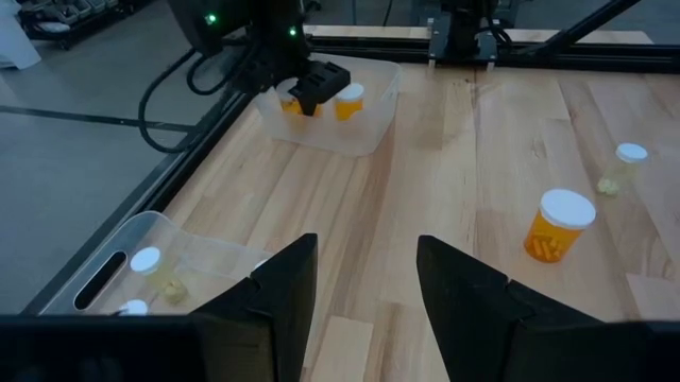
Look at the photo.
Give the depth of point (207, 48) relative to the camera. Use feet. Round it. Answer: 1 foot.
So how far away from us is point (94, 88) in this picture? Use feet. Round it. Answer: 9 feet.
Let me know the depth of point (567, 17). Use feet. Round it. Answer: 9 feet.
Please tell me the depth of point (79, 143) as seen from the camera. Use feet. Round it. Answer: 7 feet.
